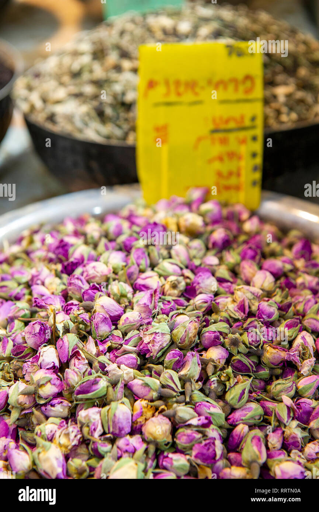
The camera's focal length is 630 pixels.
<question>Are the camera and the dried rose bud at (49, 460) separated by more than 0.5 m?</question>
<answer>no</answer>
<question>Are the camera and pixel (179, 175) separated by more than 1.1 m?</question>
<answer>no</answer>
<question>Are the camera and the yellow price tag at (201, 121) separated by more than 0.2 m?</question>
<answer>yes</answer>
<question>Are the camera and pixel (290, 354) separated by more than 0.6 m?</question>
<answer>no</answer>
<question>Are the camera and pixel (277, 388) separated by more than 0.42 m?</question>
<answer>no</answer>
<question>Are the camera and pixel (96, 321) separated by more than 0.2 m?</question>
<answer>yes</answer>
